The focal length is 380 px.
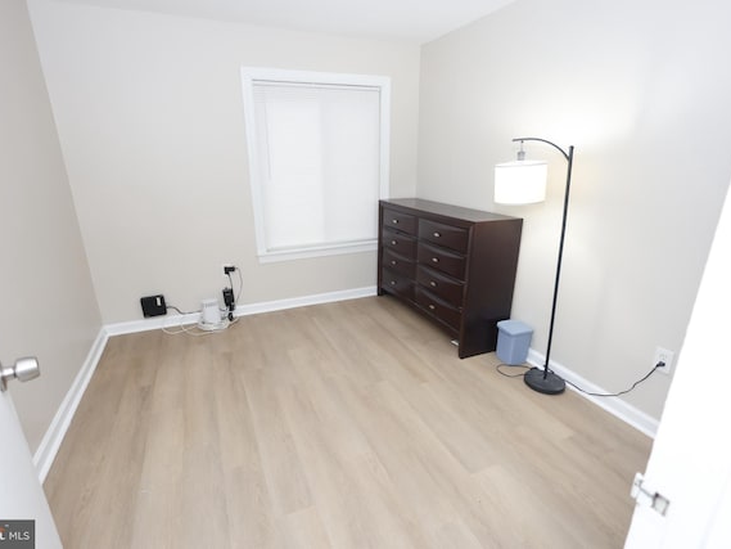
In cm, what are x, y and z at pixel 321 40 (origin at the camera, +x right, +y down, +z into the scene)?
(-35, -183, 298)

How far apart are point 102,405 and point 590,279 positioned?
2836 mm

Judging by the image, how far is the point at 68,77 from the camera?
2.43 metres

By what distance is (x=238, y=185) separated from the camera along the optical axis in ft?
9.99

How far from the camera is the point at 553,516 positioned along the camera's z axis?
150cm

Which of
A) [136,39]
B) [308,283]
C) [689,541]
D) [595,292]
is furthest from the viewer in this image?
[308,283]

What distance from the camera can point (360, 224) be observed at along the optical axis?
361 centimetres

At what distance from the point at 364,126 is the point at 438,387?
2.30m

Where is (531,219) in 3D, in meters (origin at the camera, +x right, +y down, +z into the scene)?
(1.05, -0.35, 2.46)

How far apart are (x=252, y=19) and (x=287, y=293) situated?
213 centimetres

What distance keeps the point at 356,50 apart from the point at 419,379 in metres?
2.62

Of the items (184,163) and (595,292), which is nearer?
(595,292)

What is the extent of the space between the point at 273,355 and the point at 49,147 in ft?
6.30

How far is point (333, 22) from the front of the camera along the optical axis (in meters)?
2.72

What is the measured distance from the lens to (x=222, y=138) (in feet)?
9.52

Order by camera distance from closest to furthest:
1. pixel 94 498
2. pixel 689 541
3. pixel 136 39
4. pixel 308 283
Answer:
pixel 689 541 → pixel 94 498 → pixel 136 39 → pixel 308 283

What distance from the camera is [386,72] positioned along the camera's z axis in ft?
10.7

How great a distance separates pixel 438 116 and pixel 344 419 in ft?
8.27

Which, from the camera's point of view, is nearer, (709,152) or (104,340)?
(709,152)

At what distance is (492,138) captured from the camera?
2.66m

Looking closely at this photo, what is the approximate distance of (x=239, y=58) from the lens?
2.80m

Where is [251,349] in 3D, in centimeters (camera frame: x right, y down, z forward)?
(-84, 55, 276)

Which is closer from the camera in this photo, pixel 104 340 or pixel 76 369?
pixel 76 369
